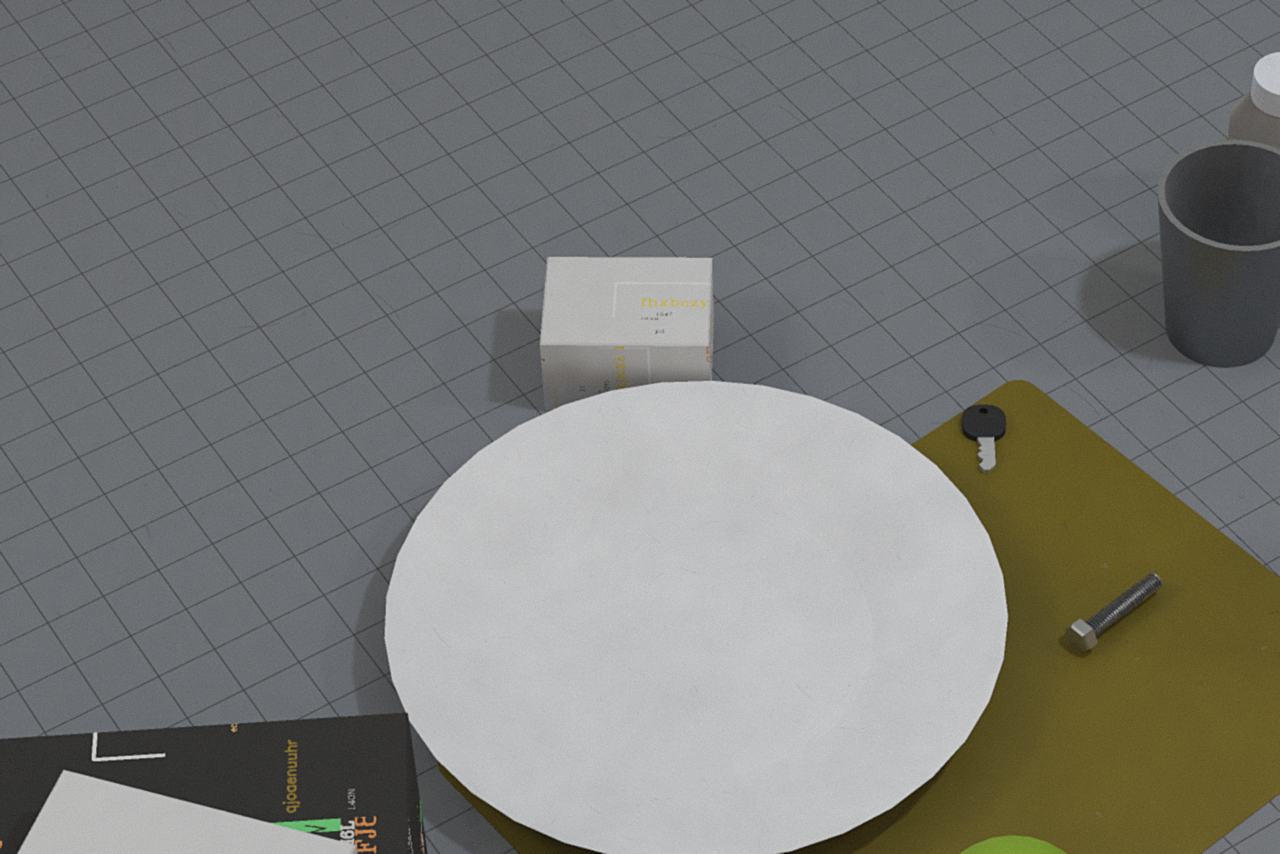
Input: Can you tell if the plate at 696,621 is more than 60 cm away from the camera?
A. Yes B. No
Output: A
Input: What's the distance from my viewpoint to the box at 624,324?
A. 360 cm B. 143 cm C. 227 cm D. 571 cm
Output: B
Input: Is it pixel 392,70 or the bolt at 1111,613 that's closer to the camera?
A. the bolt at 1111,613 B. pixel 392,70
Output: A
